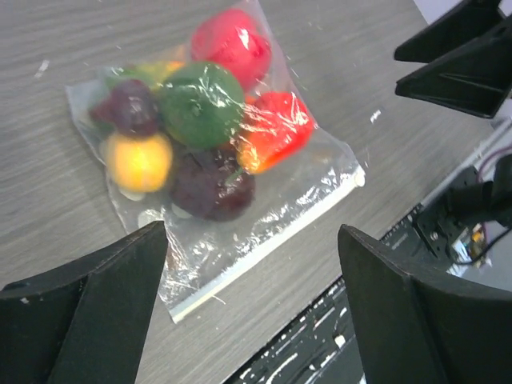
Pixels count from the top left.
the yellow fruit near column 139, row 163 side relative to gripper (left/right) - left
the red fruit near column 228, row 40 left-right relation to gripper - left
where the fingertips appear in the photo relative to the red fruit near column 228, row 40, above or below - below
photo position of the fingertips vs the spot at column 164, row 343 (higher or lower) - higher
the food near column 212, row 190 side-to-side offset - left: 3.9 centimetres
